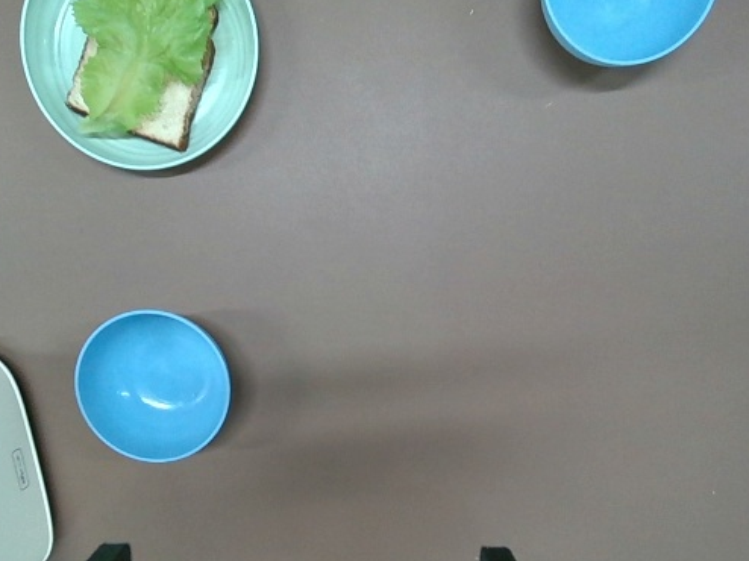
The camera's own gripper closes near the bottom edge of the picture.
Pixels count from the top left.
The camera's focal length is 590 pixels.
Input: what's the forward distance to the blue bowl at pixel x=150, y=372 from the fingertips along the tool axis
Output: About 0.381 m.
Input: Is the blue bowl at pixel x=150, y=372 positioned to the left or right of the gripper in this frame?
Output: Left.
